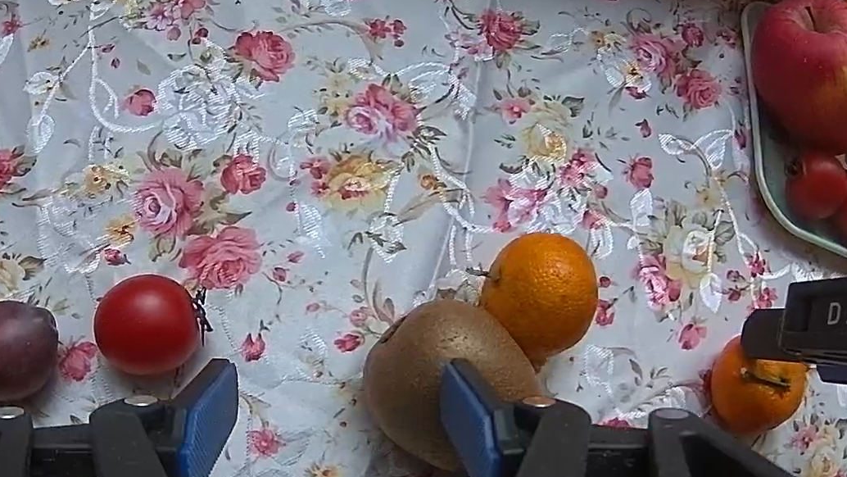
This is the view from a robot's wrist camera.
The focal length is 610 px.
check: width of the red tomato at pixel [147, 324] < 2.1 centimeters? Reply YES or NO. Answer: NO
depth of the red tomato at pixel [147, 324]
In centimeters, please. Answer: 18.5 centimeters
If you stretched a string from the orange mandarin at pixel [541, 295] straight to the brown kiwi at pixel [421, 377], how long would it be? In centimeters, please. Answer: 4.8 centimeters
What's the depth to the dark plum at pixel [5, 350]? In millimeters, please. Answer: 176 millimeters
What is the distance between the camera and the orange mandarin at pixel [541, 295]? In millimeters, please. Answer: 184 millimeters
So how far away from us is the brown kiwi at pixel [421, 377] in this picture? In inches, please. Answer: 6.6 inches
